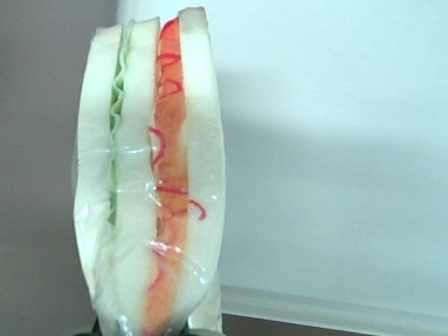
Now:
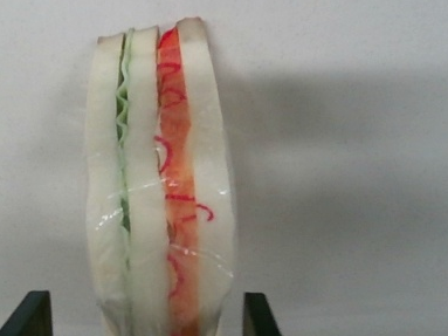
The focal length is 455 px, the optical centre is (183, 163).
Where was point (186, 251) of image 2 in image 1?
moved
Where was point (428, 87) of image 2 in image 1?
out of view
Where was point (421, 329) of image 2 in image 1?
out of view
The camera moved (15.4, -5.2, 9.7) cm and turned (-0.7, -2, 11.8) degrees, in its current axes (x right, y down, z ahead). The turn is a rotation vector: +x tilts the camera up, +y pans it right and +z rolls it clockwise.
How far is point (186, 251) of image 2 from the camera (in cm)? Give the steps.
In image 1: it moved, so can't triangulate
Depth ≈ 14.4 cm
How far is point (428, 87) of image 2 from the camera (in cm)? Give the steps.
In image 1: out of view, so can't triangulate
Depth ≈ 19.6 cm
